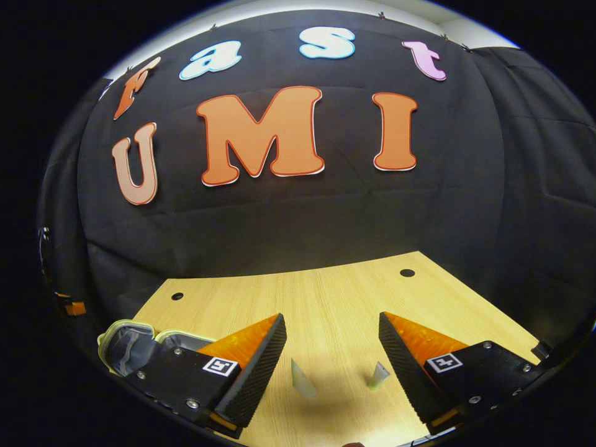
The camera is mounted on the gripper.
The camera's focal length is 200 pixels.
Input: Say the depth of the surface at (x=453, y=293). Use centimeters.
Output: around 43.3 cm
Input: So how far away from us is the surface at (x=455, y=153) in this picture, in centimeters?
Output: around 53.4 cm
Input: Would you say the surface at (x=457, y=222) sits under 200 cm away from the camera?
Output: yep
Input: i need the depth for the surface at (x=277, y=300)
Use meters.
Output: around 0.576 m
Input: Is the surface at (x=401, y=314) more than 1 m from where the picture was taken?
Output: nope
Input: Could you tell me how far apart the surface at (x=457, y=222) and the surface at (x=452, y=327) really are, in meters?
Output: around 0.559 m
